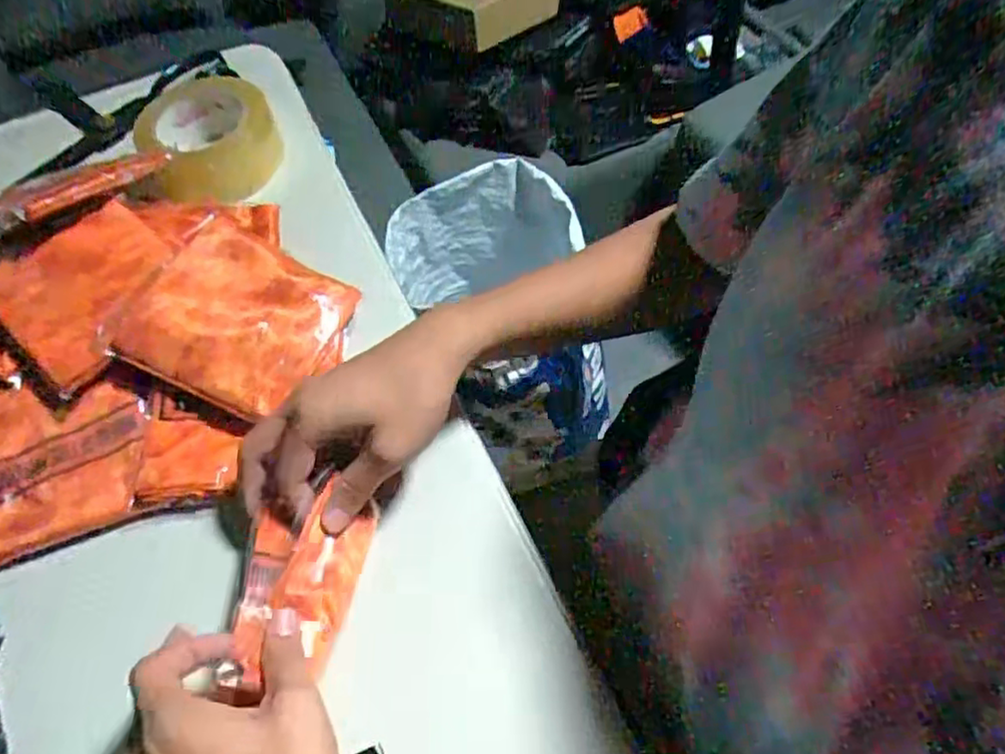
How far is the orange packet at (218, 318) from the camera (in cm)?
46.6
